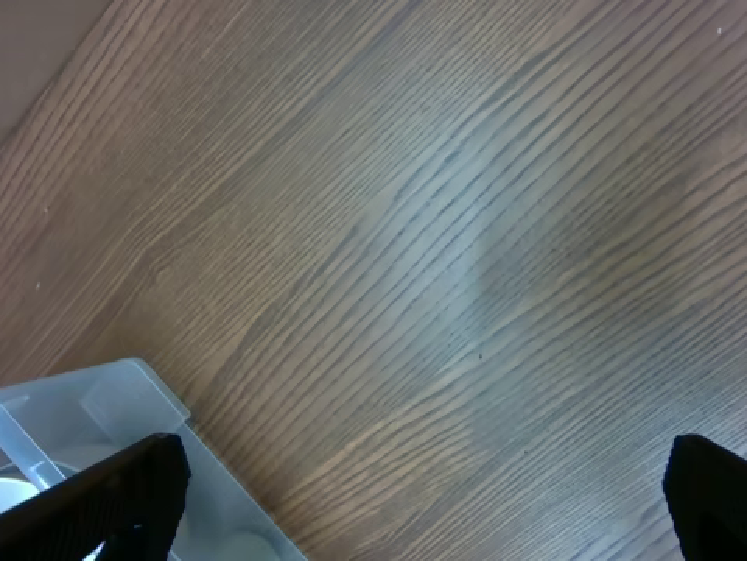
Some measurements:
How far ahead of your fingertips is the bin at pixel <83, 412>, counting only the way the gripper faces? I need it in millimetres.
Approximately 199 mm.
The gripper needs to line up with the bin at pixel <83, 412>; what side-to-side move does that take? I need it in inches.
About 9 in to the left.
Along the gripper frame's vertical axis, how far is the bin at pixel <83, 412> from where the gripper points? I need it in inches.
The gripper should go 6 in down.
